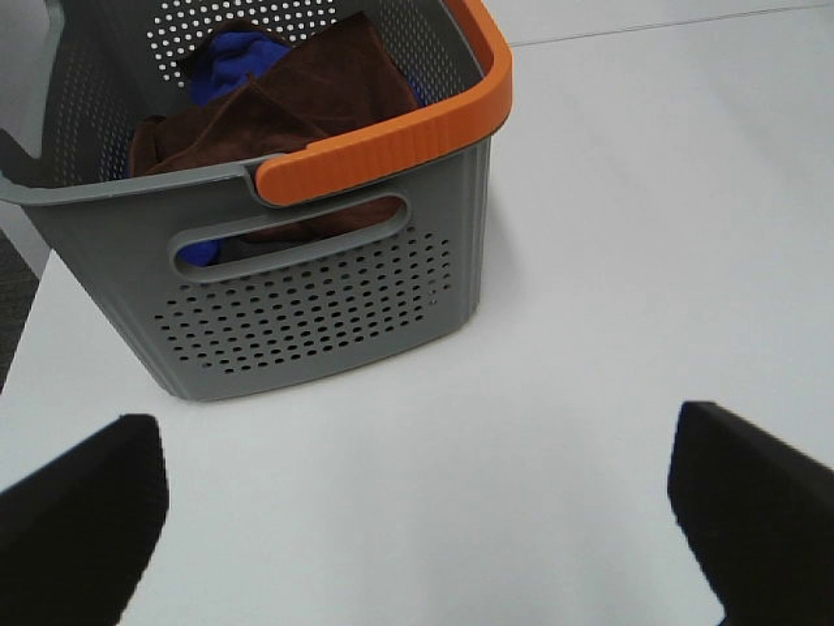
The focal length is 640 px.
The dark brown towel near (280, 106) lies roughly 43 cm from the fingertips.
